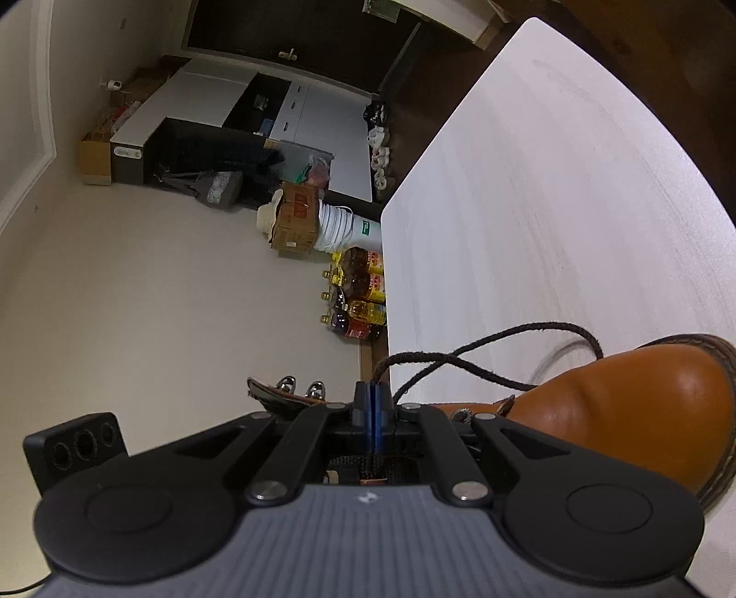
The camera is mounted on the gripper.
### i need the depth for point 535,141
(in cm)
27.2 cm

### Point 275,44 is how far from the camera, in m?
2.538 m

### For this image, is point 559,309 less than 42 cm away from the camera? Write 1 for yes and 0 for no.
1

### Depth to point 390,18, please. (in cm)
210.2 cm

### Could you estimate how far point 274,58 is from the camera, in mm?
2666 mm

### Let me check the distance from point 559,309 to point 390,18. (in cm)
305.7 cm

